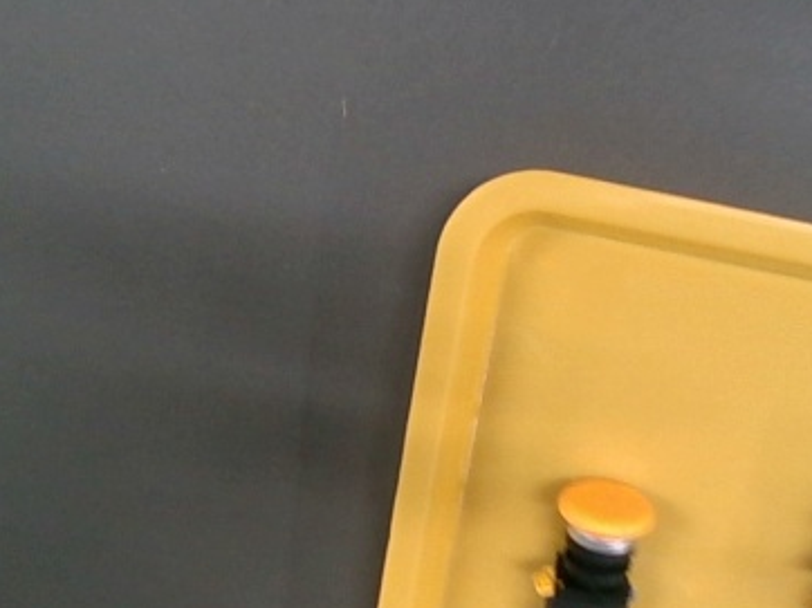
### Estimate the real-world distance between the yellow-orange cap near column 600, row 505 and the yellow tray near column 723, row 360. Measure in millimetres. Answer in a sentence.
The estimated distance from the yellow tray near column 723, row 360 to the yellow-orange cap near column 600, row 505 is 77mm.

